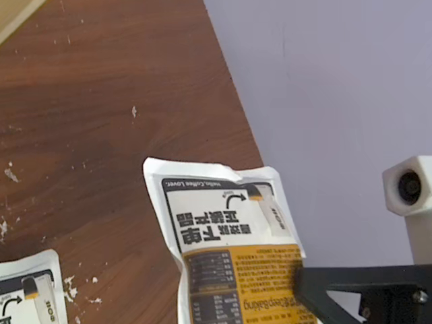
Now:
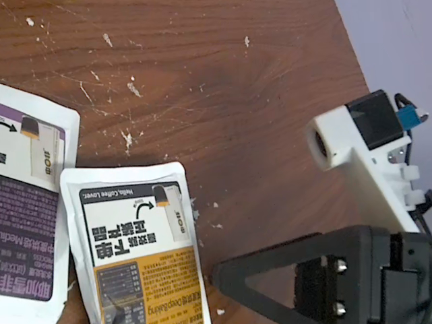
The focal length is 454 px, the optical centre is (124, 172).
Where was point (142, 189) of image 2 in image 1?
[10, 284]
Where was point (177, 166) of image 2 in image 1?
[50, 254]
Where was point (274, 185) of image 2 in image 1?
[156, 251]
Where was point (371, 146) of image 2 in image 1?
moved
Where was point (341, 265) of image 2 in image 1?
moved
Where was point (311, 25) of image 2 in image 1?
[201, 87]
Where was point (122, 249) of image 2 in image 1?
out of view
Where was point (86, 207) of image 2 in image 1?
out of view
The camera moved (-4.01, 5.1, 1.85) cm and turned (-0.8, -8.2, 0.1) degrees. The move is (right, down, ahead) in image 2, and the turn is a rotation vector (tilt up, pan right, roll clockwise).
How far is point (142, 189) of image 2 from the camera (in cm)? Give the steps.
In image 1: (10, 284)
Lens distortion: small, but non-square pixels can throw off triangulation
Estimated depth ≈ 27.0 cm
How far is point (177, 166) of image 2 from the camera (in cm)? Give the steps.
In image 1: (50, 254)
Lens distortion: small, but non-square pixels can throw off triangulation
Estimated depth ≈ 29.5 cm
